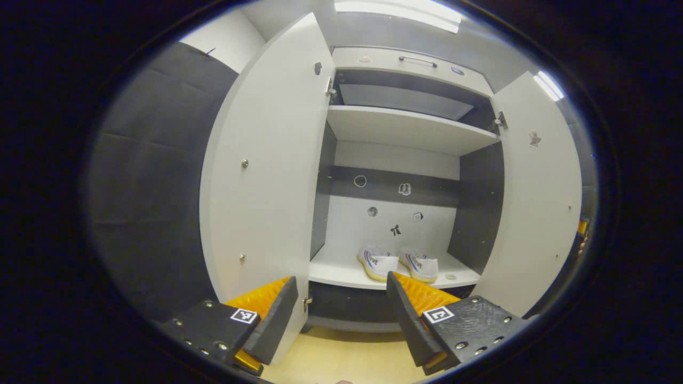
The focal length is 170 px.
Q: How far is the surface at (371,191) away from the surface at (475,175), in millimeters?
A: about 406 millimeters
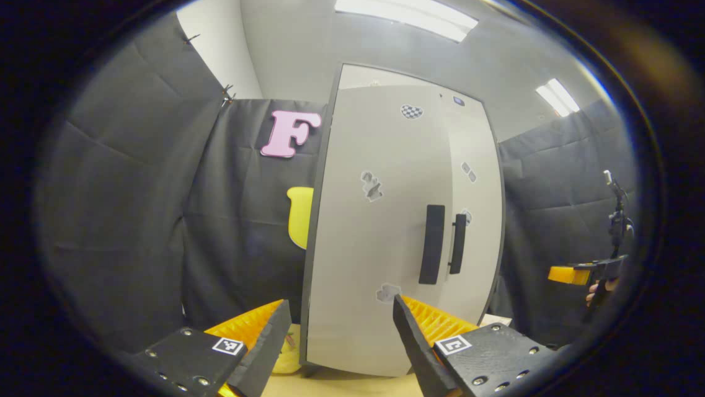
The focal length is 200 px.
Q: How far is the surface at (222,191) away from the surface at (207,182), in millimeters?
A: about 89 millimeters
